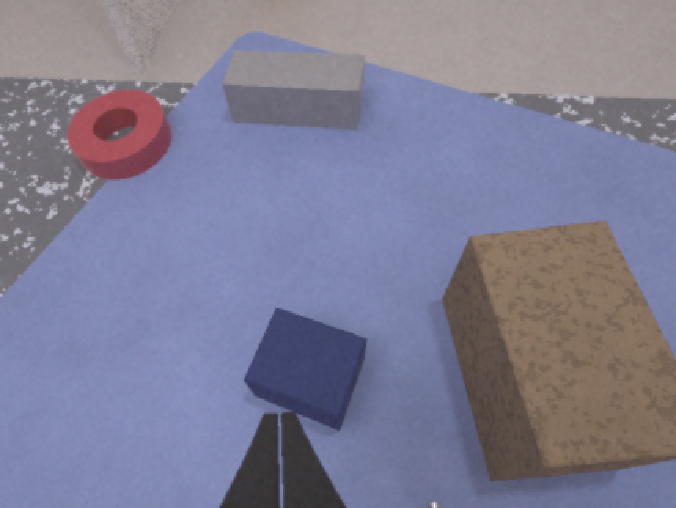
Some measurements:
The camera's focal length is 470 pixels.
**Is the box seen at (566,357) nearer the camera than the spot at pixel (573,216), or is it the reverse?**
the box seen at (566,357)

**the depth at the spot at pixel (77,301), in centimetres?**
~26.6 centimeters

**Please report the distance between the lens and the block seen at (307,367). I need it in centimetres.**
~21.2 centimeters

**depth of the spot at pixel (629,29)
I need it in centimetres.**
~142.2 centimeters

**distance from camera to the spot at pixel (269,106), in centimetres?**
~31.8 centimeters

